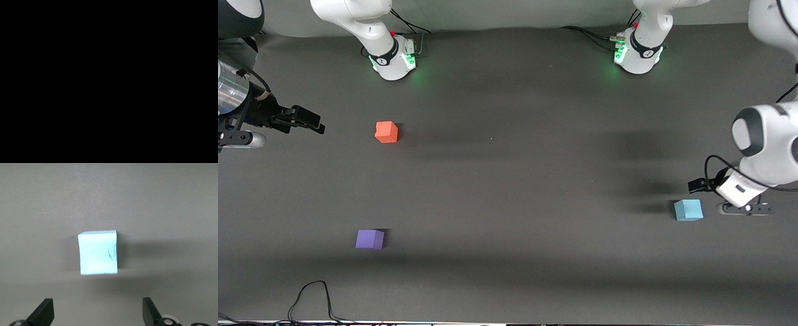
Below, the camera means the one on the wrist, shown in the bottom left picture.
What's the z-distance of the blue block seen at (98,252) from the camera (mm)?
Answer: About 230 mm from the camera.
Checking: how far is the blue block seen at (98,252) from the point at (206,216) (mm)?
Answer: roughly 201 mm
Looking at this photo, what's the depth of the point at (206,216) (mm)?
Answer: The point at (206,216) sits about 269 mm away.
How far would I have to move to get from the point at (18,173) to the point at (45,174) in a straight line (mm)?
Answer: Roughly 48 mm in a straight line.
